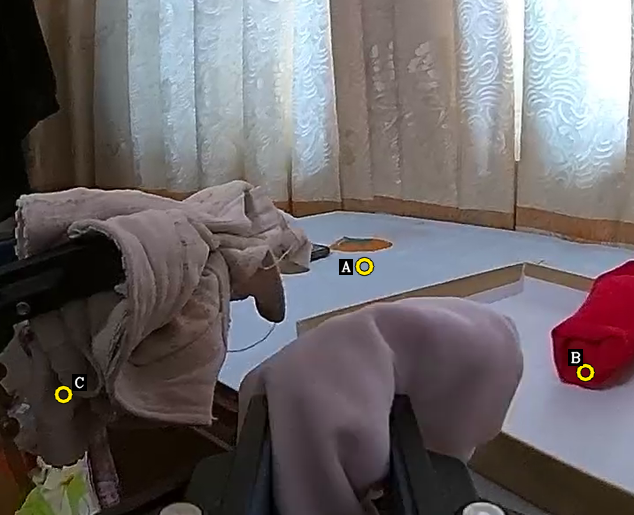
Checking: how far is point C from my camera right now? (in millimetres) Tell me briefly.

I'd say 167 mm.

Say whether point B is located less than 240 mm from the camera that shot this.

No

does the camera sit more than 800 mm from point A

No

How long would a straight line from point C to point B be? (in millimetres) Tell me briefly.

Just about 283 mm.

